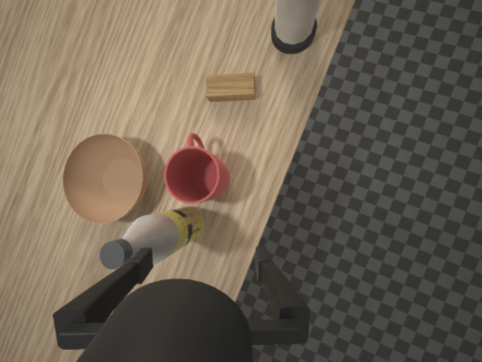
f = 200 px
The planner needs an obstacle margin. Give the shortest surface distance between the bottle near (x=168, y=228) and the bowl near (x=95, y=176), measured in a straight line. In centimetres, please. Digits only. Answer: 6.5
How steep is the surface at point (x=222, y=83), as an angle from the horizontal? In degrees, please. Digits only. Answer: 0
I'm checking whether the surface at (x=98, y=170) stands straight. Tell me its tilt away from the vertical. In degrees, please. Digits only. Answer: 56
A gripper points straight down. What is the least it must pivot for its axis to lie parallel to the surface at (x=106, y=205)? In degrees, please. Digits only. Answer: 51
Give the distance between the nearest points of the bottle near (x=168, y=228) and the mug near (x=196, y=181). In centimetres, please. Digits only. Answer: 2.0
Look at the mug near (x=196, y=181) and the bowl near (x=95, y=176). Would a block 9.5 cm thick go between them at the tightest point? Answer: no
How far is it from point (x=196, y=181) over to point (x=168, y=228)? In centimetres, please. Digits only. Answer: 16.6
